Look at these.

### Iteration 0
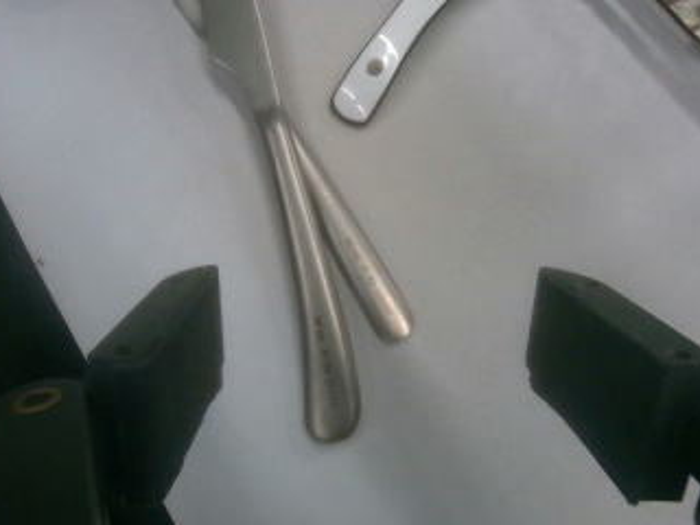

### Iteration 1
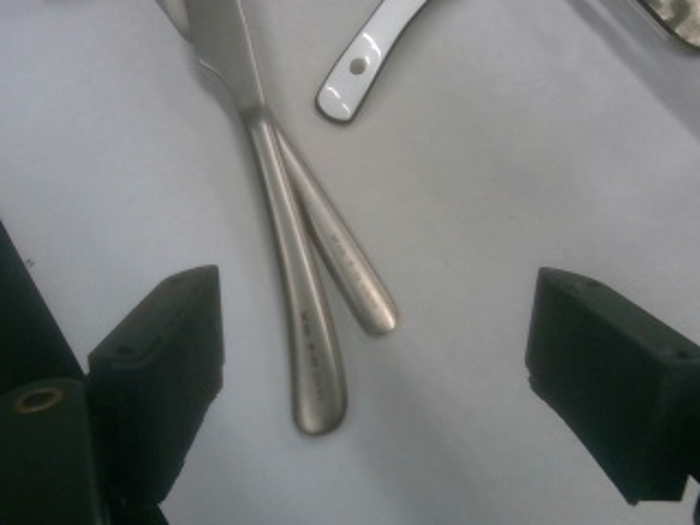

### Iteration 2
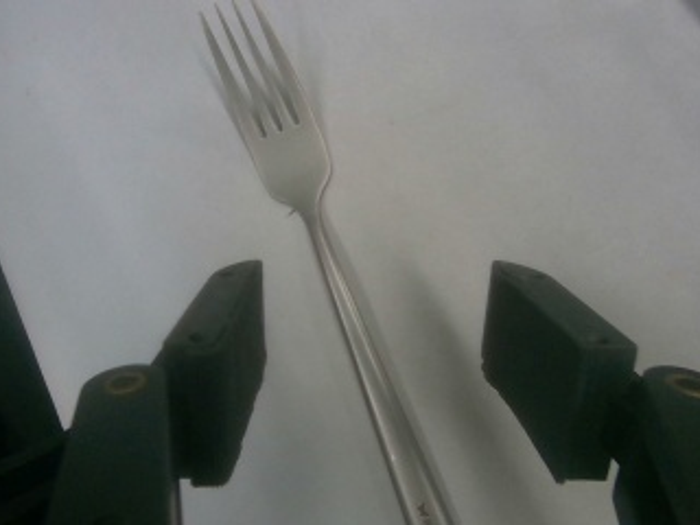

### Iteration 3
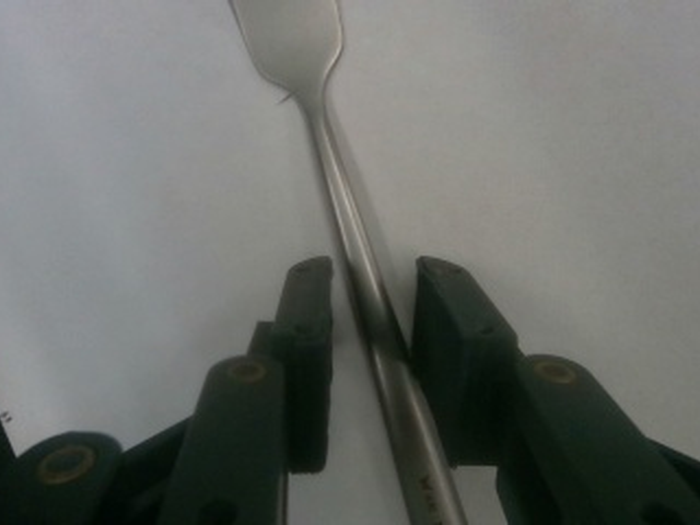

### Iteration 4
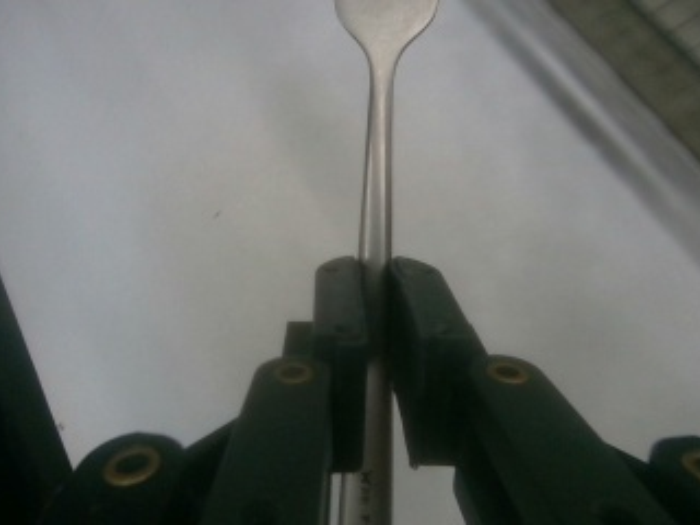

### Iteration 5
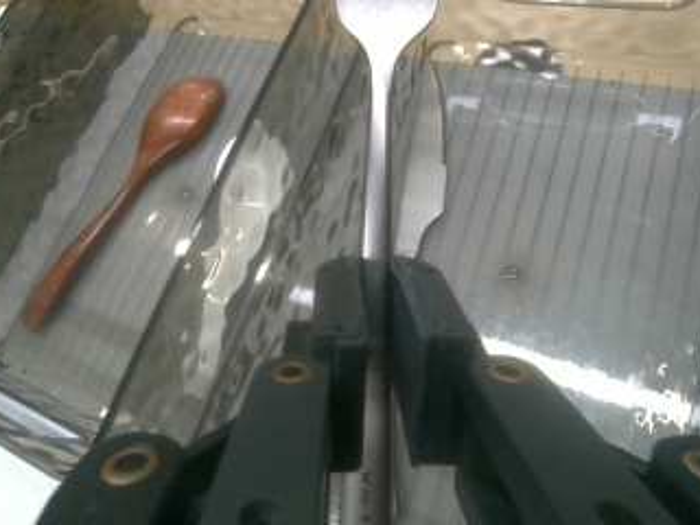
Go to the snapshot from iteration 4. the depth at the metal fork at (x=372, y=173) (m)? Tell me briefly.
Approximately 0.091 m.
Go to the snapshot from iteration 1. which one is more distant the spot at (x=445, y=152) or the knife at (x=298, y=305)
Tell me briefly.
The spot at (x=445, y=152) is the more distant one.
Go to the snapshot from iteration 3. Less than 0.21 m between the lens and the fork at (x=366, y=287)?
Yes
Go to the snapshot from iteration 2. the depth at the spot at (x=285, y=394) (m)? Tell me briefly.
I'd say 0.145 m.
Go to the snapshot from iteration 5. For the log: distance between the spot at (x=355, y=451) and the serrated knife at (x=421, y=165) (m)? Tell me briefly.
0.191 m
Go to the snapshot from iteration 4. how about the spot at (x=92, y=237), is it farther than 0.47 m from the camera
No
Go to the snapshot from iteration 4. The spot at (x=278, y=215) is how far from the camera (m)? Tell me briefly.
The camera is 0.193 m from the spot at (x=278, y=215).
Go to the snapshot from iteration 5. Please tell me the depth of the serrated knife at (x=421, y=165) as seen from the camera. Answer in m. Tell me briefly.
I'd estimate 0.245 m.
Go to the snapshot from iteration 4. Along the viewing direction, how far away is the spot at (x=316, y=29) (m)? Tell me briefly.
The depth is 0.209 m.
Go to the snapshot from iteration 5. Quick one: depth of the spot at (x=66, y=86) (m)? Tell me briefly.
0.284 m, roughly.
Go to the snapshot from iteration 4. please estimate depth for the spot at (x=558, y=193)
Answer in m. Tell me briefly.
0.178 m, roughly.
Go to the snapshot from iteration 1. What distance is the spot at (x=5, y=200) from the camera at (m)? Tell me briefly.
The camera is 0.166 m from the spot at (x=5, y=200).
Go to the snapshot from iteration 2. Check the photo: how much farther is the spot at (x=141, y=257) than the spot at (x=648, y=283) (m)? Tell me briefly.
The gap is 0.021 m.
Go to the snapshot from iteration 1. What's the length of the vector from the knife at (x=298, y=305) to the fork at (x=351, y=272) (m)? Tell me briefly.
The distance is about 0.022 m.
